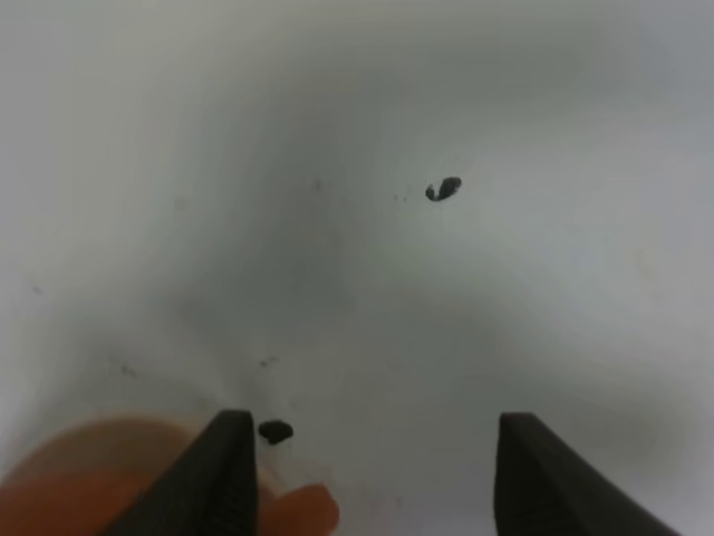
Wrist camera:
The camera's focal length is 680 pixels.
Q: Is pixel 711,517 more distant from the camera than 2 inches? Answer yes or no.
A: yes
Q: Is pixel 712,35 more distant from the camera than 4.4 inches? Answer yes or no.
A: yes
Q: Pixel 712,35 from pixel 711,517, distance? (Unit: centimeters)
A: approximately 10.8 centimeters
